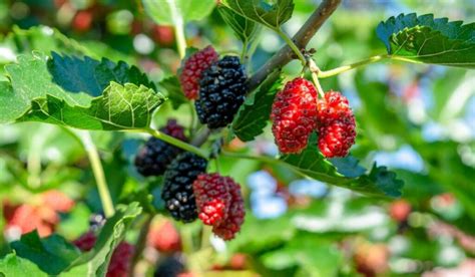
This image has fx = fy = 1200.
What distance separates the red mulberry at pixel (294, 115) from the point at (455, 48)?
around 0.055 metres
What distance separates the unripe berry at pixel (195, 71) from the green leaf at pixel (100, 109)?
around 0.047 metres
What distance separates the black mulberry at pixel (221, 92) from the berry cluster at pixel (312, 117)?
around 0.040 metres
